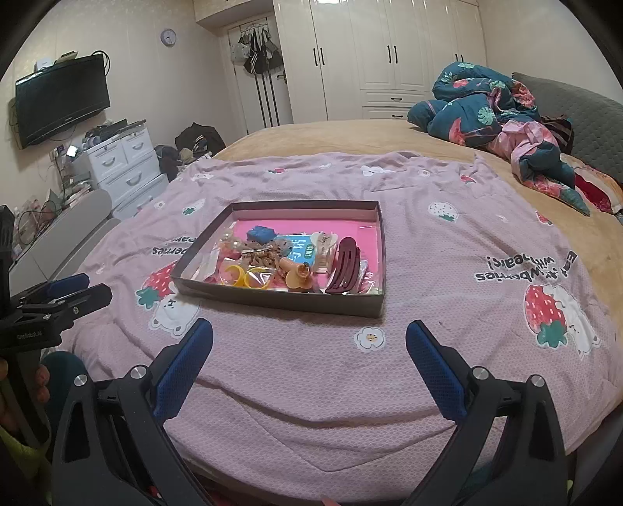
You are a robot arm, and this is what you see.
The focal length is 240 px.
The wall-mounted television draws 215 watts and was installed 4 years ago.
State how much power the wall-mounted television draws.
215 watts
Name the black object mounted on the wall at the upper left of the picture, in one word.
Television
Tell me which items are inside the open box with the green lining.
The lining is pink, not green; it holds assorted small items.
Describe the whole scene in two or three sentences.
A bedroom is seen over a bed with a lilac, strawberry-patterned cover, on which sits a shallow dark-rimmed box with a pink inside, holding a jumble of small items. Black grippers with blue pads reach in from the bottom and left edges. White wardrobes, a small set of drawers and a wall-mounted screen stand behind, and a crumpled floral blanket lies at the right of the bed.
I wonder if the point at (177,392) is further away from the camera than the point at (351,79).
no
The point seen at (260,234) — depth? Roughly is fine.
39 cm
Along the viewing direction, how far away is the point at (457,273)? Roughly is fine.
29 cm
